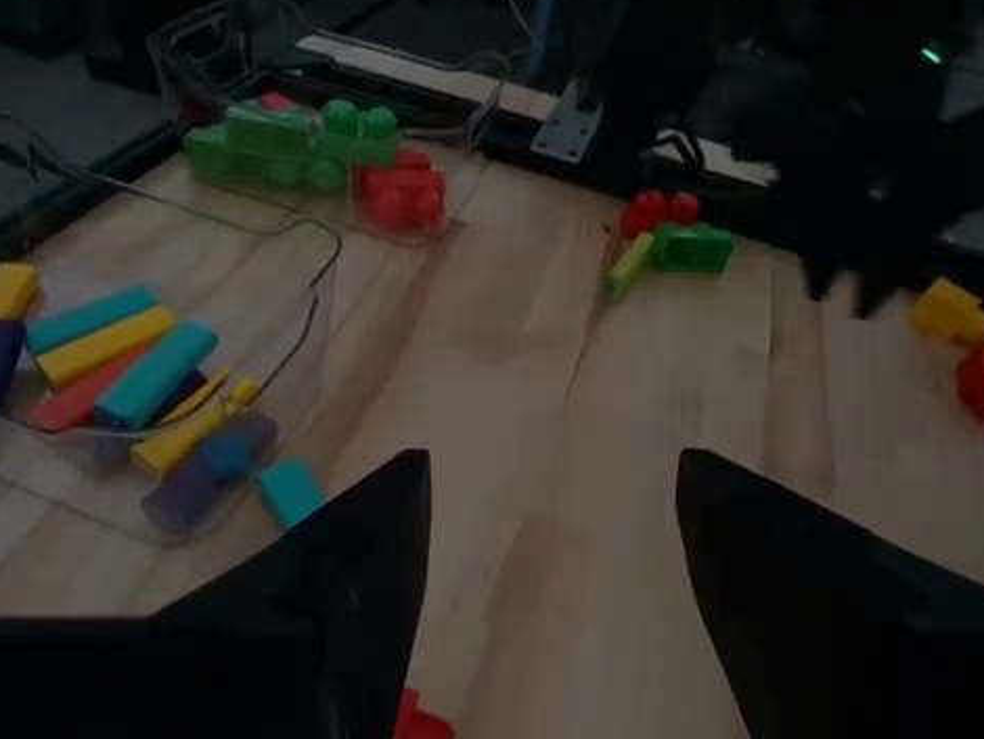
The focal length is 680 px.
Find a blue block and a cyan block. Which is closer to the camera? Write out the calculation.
Blue block: pixel (65, 327), depth ≈ 40.3 cm
Cyan block: pixel (289, 488), depth ≈ 35.7 cm
Depths: 35.7 < 40.3
Closer to the camera: cyan block
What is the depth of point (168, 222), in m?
0.517
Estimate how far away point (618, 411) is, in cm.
45.5
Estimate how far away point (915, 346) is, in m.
0.563
